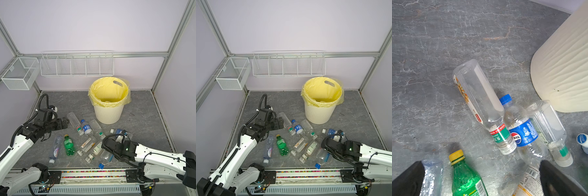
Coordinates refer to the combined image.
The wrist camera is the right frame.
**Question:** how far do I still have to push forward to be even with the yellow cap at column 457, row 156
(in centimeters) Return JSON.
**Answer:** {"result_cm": 10.5}

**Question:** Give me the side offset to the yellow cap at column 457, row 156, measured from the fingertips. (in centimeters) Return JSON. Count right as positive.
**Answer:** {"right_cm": -4.3}

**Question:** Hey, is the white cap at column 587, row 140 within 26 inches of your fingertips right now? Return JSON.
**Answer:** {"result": true}

